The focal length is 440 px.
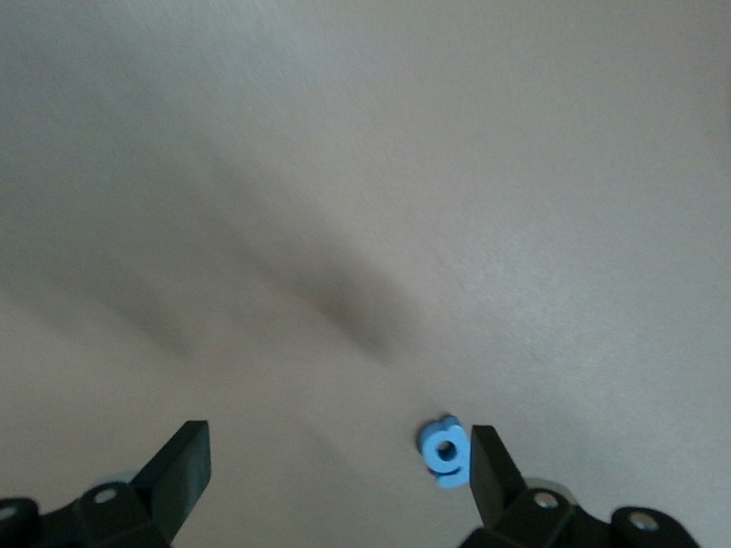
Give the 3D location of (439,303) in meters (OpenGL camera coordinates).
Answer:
(0.033, -0.011, -0.208)

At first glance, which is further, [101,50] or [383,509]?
[383,509]

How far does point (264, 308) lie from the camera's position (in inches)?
8.10

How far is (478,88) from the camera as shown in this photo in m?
0.19

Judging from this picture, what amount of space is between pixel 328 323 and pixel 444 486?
10.1cm

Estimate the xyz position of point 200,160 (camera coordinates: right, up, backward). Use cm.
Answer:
(-7.3, 5.1, -19.1)

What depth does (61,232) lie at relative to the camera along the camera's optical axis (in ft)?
0.64

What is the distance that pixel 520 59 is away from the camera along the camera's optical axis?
0.19 meters

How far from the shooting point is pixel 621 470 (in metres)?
0.23

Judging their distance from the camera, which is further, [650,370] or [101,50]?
[650,370]

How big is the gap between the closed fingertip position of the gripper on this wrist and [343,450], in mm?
63

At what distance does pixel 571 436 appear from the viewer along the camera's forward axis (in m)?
0.23

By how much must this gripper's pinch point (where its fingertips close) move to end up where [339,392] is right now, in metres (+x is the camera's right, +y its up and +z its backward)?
(-0.004, 0.007, -0.051)

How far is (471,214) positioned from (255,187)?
0.10 m

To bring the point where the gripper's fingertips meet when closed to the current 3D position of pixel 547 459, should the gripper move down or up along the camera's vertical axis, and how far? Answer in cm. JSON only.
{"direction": "down", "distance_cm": 3.1}

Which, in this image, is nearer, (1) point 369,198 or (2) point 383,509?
(1) point 369,198

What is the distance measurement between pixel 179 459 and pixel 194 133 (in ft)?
0.43

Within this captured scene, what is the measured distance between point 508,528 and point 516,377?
0.13 metres

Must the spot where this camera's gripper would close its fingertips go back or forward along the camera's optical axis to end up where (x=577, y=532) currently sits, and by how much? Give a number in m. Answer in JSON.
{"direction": "back", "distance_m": 0.065}

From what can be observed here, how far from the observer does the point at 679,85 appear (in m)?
0.19

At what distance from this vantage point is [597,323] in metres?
0.21

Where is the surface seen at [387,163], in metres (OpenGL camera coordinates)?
(0.008, 0.051, -0.195)

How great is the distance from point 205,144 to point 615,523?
19.2cm

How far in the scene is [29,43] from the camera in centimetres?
18.0

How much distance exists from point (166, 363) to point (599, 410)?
215mm
